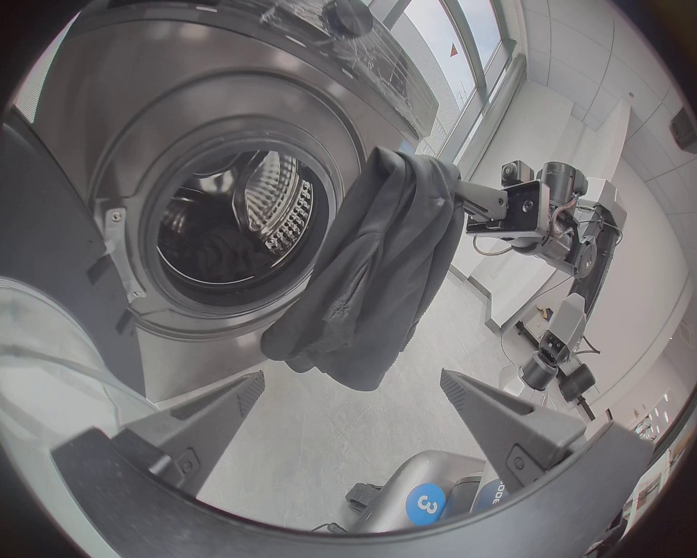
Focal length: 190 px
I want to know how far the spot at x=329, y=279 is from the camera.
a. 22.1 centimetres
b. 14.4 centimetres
b. 14.4 centimetres
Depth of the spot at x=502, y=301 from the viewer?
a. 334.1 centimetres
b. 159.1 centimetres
b. 159.1 centimetres
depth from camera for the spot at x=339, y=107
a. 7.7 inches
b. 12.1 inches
a. 7.7 inches
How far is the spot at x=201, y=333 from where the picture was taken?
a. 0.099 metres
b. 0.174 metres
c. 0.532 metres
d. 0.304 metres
d. 0.304 metres
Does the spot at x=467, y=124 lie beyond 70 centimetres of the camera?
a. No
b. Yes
b. Yes
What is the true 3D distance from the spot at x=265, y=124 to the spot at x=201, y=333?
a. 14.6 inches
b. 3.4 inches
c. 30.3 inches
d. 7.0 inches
a. 14.6 inches
